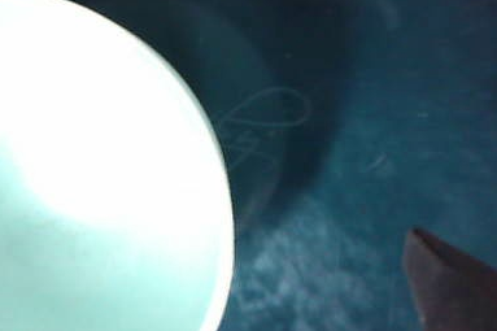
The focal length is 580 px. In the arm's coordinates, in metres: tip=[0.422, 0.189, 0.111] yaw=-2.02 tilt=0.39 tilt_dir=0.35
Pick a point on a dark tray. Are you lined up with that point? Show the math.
Dark tray: at (413, 136)
Where the gripper would land: (212, 226)
Gap right in the image ≈ 0.049 m
Gap up in the image ≈ 0.017 m
Image right, in the arm's axes = (cos(yaw), sin(yaw)) = (cos(-2.02), sin(-2.02)) = (-0.434, -0.901)
Image up, in the arm's axes = (-sin(yaw), cos(yaw)) = (0.901, -0.434)
Move = gap right × image right + gap up × image up = 0.049 × (-0.434, -0.901) + 0.017 × (0.901, -0.434) = (-0.006, -0.052) m
New position = tip + move = (0.422, 0.189) + (-0.006, -0.052) = (0.416, 0.137) m
Distance to move = √((-0.006)² + (-0.052)²) = 0.052 m
Lined up (within 0.02 m)? 0.052 ≥ 0.02, so no
